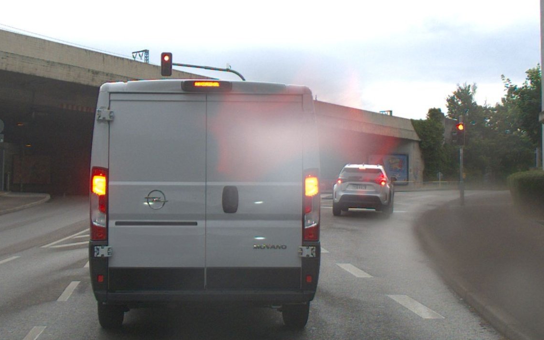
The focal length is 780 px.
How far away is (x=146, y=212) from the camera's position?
6594 mm

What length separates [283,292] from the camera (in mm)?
6643

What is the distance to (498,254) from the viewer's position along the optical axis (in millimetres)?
12699

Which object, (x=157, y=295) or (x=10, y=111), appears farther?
(x=10, y=111)

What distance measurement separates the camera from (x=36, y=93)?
39.7m

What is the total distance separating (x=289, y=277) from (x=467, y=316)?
8.18 ft

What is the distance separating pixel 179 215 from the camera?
21.8 feet

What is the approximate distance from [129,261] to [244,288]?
1019mm

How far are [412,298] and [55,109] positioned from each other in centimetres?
3576

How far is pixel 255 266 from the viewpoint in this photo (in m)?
6.69

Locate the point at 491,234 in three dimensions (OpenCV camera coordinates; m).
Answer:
(4.45, 1.25, 16.04)

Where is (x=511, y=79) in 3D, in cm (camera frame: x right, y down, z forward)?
(1036, -376, 3428)

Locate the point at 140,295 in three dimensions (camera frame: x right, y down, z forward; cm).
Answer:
(-111, 102, 653)

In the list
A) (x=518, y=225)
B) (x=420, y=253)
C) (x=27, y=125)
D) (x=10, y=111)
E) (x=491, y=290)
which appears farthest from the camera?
(x=27, y=125)

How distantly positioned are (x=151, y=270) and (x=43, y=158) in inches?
2707

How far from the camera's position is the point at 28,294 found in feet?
30.2

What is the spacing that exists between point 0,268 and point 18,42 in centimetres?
2638

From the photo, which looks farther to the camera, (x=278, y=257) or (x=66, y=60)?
(x=66, y=60)

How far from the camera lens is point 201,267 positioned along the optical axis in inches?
260

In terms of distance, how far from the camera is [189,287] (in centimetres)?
659

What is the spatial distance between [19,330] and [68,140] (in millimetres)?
59000

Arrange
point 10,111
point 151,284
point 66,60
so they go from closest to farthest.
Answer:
1. point 151,284
2. point 66,60
3. point 10,111
